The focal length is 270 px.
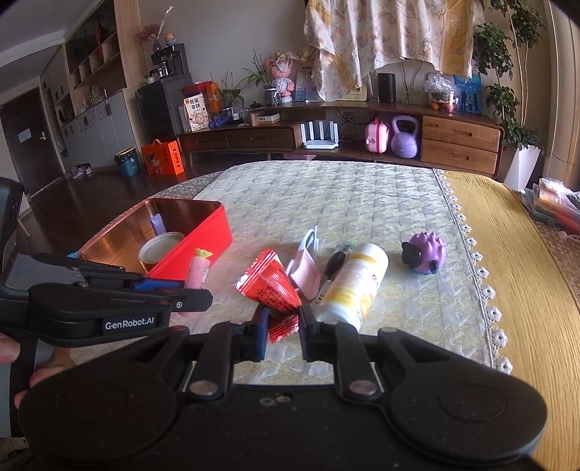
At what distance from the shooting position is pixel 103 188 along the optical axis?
8.064 ft

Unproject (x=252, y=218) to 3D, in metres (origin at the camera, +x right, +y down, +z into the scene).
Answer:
(-0.054, -0.049, 0.460)

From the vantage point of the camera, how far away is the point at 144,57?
2.107 metres

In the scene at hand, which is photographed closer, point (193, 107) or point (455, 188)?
point (455, 188)

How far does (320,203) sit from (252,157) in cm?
188.6

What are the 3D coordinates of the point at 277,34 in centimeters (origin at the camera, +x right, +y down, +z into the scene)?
(-5.6, -161.4, 157.8)

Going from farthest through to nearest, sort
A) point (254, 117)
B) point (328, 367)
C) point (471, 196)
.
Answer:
point (254, 117) → point (471, 196) → point (328, 367)

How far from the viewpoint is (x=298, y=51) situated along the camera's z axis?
1.591 m

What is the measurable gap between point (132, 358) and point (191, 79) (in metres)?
2.755

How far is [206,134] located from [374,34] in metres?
1.507

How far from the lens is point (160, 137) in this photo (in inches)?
90.37

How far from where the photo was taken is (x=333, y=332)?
96 millimetres

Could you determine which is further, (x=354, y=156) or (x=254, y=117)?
(x=254, y=117)

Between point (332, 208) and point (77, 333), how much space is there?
414 millimetres

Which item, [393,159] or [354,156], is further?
[354,156]

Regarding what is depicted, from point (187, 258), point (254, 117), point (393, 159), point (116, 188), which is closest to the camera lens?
point (187, 258)

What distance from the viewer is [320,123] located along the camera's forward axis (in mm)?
1759

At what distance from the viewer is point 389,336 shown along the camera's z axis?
0.273 ft

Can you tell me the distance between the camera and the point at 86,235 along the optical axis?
5.388 feet

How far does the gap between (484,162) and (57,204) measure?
428.0 centimetres

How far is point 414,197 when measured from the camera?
0.451 meters

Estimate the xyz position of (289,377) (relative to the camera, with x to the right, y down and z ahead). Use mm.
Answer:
(4, 116, 221)

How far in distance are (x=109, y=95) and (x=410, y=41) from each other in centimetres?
333.0
